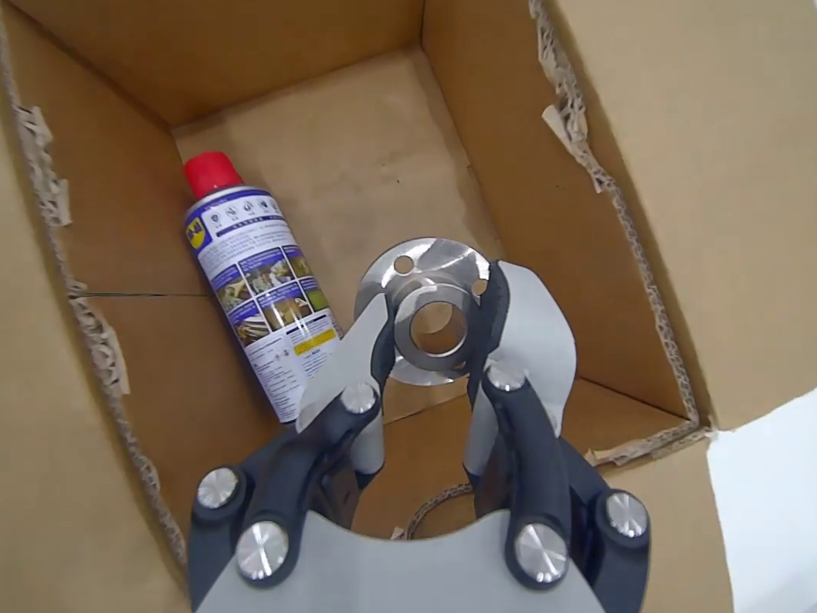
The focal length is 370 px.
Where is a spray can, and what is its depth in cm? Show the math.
Pixel: (256, 281)
Edges: (218, 302), (304, 258)
Apparent size = √((304 - 218)² + (302 - 258)²) = 97 px
Real size ≈ 6.1 cm
Depth = focal length × real size / apparent size = 370 × 6.1 / 97 = 23.3 cm
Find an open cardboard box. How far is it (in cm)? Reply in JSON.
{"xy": [632, 157], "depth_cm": 14.9}
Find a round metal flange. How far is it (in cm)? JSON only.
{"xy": [421, 287], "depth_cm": 12.3}
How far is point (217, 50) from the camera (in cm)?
23.2
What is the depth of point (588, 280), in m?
0.20
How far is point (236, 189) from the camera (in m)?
0.24
